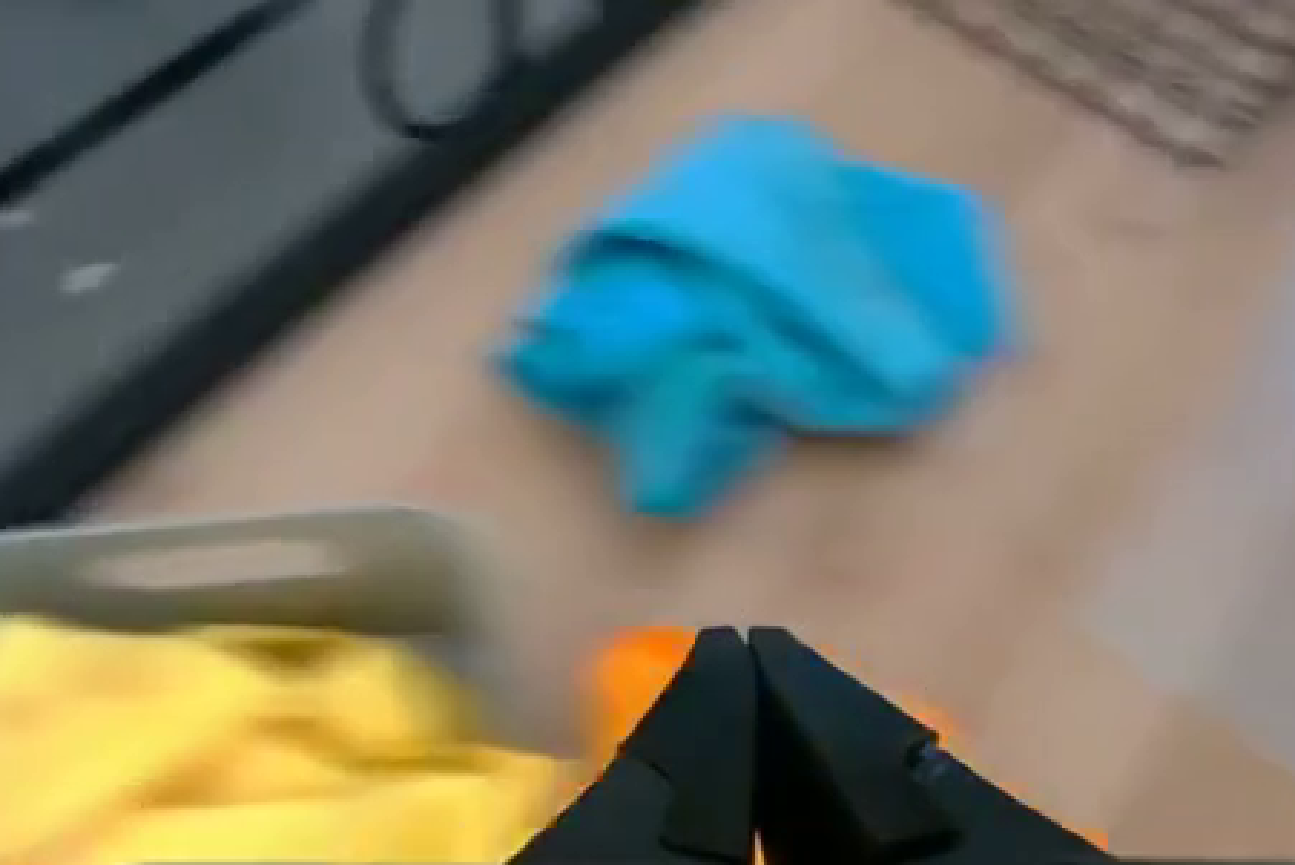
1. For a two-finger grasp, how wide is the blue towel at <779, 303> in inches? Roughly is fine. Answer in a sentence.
It measures about 4 in.
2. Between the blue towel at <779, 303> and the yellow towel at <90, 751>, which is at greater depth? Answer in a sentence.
The blue towel is the farther one.
